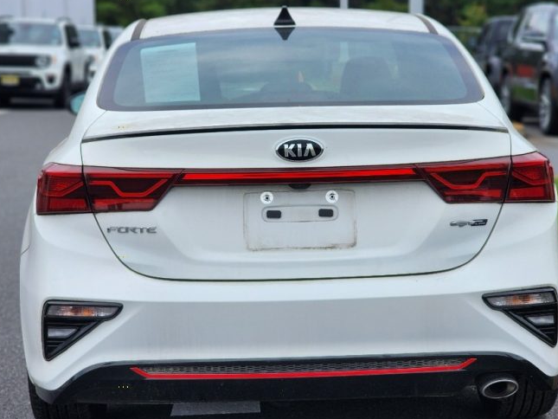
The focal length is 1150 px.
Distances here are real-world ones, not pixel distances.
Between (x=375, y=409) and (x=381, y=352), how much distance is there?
1.02 metres

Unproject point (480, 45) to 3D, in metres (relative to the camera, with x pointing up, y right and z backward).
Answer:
(3.83, 4.71, -26.93)

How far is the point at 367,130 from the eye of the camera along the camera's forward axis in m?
3.73

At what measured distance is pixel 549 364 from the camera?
3840 mm

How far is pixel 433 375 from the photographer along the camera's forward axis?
3731mm

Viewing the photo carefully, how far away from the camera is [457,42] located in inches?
188

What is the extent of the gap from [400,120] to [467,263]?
515mm

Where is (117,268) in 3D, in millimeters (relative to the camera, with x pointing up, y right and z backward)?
(-190, -519, -3706)

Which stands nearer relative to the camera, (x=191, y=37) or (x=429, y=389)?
(x=429, y=389)

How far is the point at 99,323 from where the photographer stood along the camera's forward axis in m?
3.69

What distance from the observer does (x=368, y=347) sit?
365 cm

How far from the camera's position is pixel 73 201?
3760mm

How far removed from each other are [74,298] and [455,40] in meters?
2.05

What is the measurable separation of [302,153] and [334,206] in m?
0.20

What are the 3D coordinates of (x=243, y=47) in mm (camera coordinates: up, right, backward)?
(646, -141, -4598)

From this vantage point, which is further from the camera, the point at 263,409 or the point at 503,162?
the point at 263,409

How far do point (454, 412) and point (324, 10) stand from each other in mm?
1940

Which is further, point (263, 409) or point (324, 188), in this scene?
point (263, 409)

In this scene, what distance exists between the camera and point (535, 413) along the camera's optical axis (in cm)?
439

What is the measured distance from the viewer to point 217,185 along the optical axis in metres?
3.68

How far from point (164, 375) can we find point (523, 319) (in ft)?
3.87
